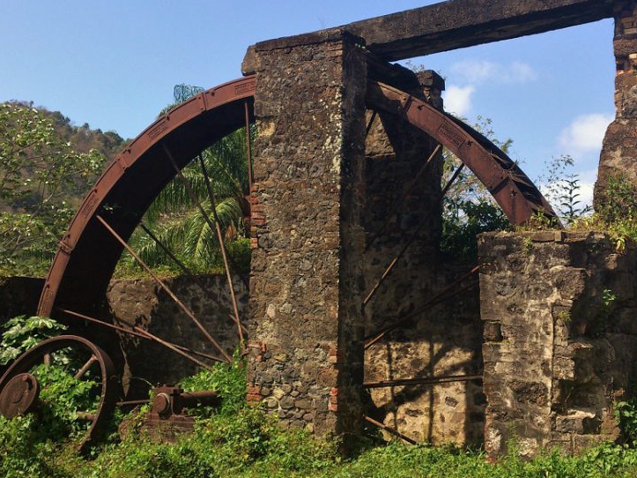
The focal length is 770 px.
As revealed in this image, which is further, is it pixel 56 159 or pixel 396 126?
pixel 56 159

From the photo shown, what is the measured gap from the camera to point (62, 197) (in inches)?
1084

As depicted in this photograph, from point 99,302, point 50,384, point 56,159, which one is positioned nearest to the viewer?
point 50,384

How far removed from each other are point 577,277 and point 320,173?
2873 mm

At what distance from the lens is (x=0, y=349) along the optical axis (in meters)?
9.67

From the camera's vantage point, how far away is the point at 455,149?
7.84 m

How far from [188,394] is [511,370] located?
3.53 metres

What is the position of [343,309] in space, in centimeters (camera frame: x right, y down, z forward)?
(25, 71, 773)

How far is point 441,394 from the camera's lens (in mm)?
8720

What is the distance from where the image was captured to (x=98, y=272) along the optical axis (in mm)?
10847

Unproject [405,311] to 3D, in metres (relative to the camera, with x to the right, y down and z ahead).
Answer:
(1.04, 0.87, 9.15)

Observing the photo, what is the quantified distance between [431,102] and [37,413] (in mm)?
5854

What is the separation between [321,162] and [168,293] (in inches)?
144

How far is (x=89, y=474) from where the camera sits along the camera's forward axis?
23.4ft

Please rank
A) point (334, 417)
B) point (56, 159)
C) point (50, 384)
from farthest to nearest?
point (56, 159) → point (50, 384) → point (334, 417)

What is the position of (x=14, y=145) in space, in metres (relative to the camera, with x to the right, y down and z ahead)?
(-5.76, -1.78, 14.61)

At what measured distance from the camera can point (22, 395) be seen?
8406mm

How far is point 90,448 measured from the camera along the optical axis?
814 cm

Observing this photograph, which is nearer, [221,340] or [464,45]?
[464,45]

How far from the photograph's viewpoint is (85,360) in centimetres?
977

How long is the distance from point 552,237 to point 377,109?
280cm

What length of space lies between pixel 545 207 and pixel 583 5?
2075mm

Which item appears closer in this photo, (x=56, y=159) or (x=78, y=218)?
(x=78, y=218)
